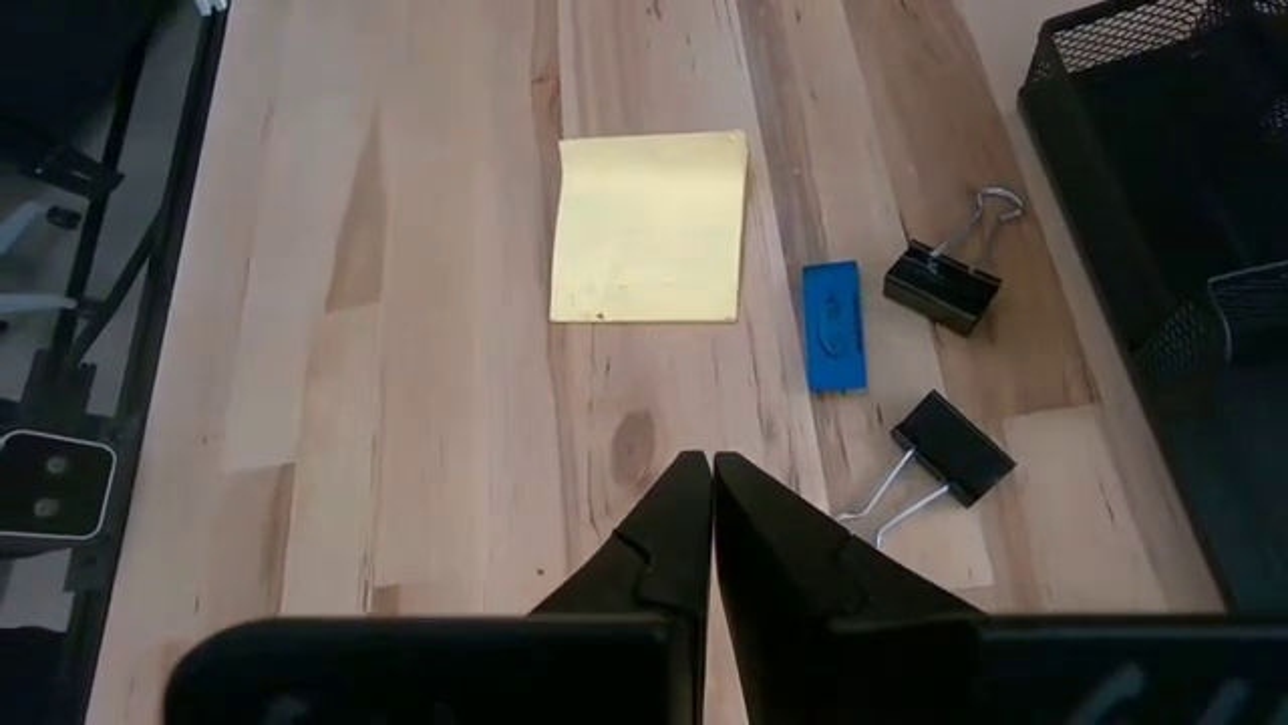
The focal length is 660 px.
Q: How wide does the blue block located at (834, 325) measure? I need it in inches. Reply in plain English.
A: I'd put it at 0.8 inches.
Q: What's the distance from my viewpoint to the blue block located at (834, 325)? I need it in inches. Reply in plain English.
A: That's 9.0 inches.
